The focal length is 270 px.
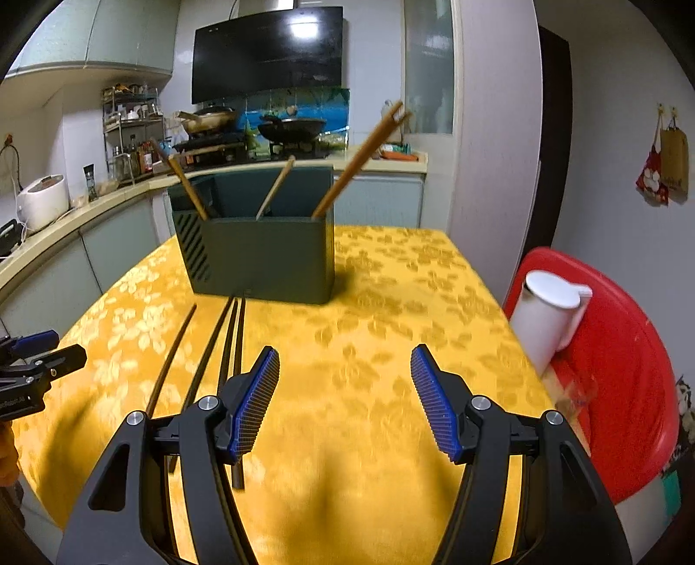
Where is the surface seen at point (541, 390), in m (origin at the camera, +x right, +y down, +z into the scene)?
(0.202, 0.108, 0.206)

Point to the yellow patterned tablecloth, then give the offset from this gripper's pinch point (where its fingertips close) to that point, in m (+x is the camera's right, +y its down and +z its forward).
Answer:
(413, 304), offset (0.087, -0.011, 0.208)

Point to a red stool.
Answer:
(621, 370)

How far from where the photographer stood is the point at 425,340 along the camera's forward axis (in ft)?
0.923

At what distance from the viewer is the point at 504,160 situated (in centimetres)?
64.0

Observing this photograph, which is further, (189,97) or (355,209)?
(189,97)

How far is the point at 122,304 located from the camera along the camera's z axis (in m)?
0.323

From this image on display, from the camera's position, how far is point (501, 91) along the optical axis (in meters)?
0.525

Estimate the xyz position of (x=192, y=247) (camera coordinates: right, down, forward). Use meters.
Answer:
(-0.202, -0.049, 0.310)

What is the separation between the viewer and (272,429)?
0.189 meters

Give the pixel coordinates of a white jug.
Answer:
(547, 317)

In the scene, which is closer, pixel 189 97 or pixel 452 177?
pixel 452 177

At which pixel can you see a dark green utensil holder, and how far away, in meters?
[261, 257], 0.306 meters

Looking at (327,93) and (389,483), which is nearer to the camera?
(389,483)

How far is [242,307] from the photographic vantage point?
1.073 feet

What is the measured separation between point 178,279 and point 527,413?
51.5cm

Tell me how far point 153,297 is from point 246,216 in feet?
0.671

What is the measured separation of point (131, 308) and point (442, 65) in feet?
3.444

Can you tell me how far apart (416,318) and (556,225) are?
206.0cm

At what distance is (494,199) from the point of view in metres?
0.707

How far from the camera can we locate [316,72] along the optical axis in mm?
1033
